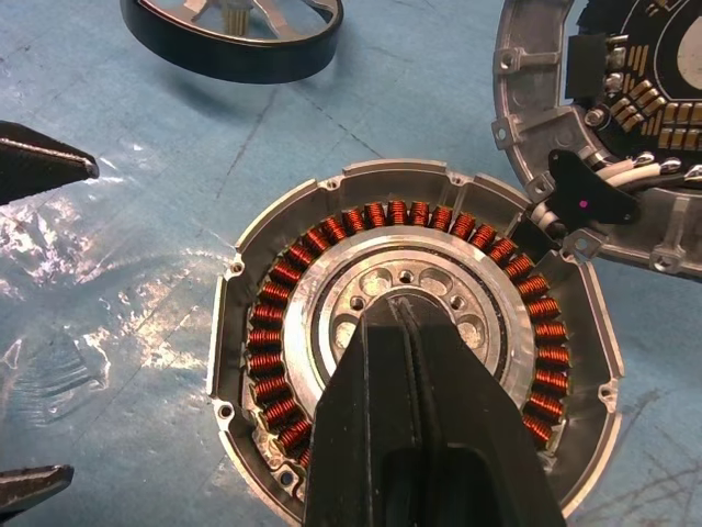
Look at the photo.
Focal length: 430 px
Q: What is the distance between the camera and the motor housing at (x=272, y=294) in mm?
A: 114
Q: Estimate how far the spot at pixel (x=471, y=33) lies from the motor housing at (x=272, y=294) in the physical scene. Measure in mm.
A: 161
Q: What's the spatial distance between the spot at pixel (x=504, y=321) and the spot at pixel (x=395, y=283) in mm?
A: 29
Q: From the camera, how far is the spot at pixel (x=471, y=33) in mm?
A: 198
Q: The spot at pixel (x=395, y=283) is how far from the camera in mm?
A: 113
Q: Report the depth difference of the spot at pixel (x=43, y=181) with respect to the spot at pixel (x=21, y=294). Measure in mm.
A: -31
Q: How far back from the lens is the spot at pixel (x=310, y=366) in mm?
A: 106
